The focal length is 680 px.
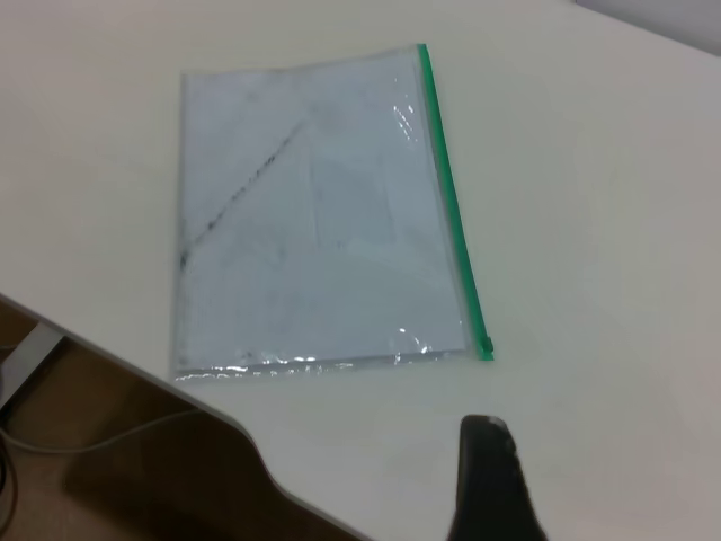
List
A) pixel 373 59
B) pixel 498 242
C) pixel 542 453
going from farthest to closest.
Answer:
pixel 373 59 → pixel 498 242 → pixel 542 453

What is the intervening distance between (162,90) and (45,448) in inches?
31.92

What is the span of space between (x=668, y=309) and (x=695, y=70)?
0.945 ft

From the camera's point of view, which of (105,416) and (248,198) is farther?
(105,416)

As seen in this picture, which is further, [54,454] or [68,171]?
[54,454]

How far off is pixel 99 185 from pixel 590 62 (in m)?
0.48

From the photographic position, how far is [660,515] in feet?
1.50

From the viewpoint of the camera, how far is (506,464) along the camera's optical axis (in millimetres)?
106

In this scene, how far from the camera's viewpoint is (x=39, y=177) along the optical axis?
57.9 cm

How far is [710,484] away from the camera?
1.540 feet

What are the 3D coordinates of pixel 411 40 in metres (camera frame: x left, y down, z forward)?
(-0.057, -0.237, 0.689)

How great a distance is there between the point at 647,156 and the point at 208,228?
393mm

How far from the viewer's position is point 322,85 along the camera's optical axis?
25.58 inches

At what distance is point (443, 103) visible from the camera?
0.65 m

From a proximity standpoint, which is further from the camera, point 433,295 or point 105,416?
point 105,416

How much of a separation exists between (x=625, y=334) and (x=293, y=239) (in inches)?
10.57

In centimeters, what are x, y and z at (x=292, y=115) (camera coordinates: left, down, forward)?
(5.7, -14.7, 62.8)

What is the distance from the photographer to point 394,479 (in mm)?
460

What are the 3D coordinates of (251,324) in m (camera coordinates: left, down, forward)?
(0.077, 0.036, 0.515)

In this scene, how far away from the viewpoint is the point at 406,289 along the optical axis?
1.762ft

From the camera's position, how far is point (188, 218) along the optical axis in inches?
22.20

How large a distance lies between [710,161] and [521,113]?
0.17 metres

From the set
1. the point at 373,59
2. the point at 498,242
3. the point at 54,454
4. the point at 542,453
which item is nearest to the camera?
the point at 542,453
